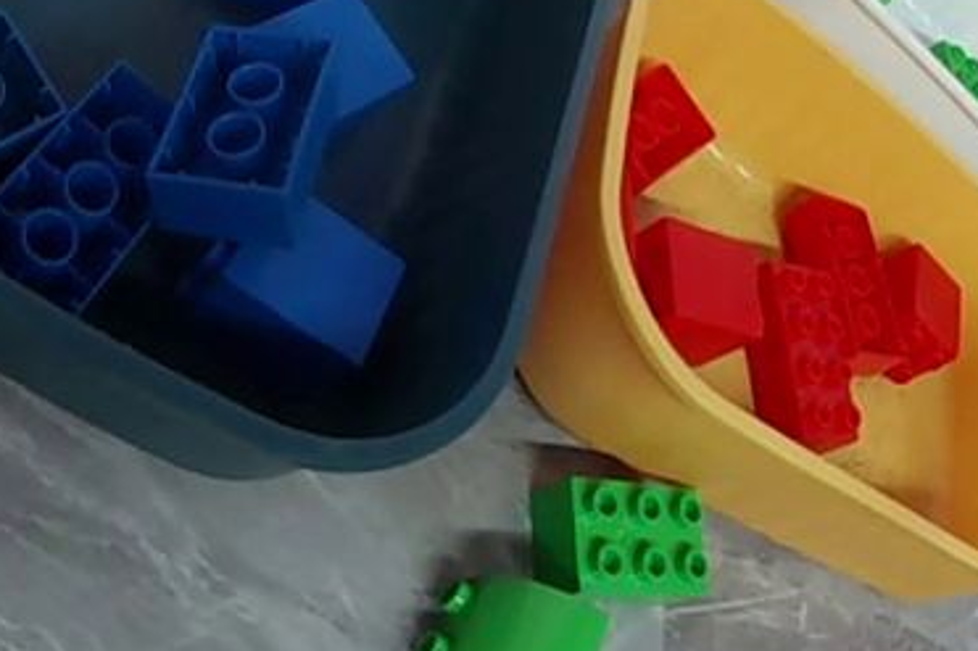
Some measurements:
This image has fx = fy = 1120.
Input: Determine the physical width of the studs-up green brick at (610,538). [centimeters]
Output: Around 3.2 cm, I'd say.
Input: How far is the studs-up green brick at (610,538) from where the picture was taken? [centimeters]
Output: 29.2 cm, roughly.
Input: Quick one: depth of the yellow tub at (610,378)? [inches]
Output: About 11.1 in from the camera.
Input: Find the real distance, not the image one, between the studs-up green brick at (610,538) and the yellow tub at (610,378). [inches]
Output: Roughly 1.8 in in a straight line.
